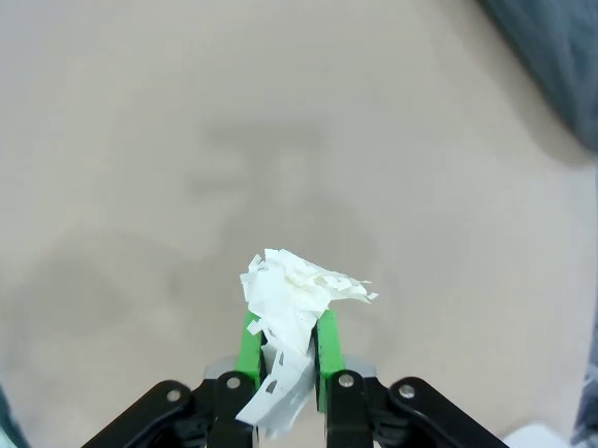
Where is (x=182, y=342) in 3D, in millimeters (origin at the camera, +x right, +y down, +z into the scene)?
(-84, 85, 252)

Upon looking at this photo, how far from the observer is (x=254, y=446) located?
0.078 m

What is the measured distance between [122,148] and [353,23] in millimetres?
186

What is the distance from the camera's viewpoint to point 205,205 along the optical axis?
244 millimetres

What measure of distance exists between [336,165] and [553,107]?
21.7 centimetres

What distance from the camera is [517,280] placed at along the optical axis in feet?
0.939

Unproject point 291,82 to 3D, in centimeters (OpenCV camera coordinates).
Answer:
(-0.5, -9.7, 24.3)

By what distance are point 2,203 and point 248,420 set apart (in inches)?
10.31

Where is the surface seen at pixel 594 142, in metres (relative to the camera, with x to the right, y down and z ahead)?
(0.254, -0.071, 0.245)

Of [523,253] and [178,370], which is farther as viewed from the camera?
[523,253]

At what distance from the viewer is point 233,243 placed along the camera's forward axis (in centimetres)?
25.0

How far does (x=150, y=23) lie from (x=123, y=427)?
0.251 meters

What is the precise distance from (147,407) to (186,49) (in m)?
0.226

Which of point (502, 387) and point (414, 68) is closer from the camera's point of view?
point (414, 68)

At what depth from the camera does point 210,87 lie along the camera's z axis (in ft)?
0.775

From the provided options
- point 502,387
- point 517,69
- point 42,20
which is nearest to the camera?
point 42,20

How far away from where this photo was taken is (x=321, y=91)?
24.7 cm

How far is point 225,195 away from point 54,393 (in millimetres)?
222

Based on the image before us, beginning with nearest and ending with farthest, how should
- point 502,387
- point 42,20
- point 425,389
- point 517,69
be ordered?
point 425,389 → point 42,20 → point 517,69 → point 502,387

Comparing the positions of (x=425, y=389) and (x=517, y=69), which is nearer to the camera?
(x=425, y=389)

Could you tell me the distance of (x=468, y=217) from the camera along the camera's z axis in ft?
0.893

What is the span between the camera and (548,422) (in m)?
0.319

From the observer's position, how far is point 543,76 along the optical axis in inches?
9.41
